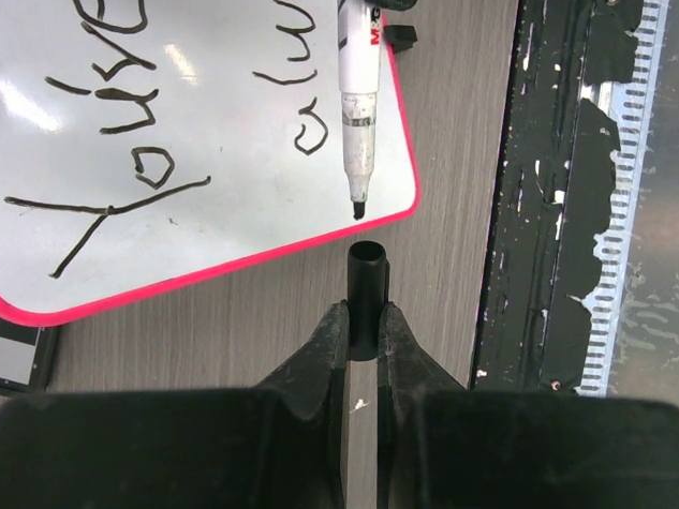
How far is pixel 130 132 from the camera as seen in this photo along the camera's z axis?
23.6cm

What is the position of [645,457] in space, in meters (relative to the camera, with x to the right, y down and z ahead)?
(0.021, 0.014, 0.030)

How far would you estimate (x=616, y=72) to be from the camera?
396mm

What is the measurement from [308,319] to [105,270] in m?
0.227

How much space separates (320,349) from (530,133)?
374 mm

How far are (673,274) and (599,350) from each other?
0.324 ft

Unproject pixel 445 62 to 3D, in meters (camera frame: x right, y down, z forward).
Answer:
(0.094, -0.169, 0.402)

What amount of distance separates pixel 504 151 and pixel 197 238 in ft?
0.937

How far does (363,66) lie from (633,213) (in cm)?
40.1

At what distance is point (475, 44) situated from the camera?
1.312ft

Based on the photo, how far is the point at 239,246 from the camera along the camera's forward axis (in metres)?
0.271

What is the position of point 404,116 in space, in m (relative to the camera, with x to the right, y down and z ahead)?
(0.055, -0.115, 0.385)

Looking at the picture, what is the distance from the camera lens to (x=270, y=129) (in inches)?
11.53

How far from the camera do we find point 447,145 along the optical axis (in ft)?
1.343

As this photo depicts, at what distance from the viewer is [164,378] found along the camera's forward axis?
437 mm

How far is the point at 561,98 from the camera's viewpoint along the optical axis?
1.318 ft

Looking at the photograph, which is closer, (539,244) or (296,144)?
(296,144)

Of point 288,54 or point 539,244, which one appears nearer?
point 288,54

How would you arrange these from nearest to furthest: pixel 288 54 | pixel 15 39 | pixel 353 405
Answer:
pixel 353 405, pixel 15 39, pixel 288 54

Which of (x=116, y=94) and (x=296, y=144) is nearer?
(x=116, y=94)

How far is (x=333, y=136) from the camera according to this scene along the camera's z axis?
12.89 inches

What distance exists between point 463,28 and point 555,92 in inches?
3.90

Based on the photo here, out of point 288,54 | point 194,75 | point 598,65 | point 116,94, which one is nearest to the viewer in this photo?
point 116,94
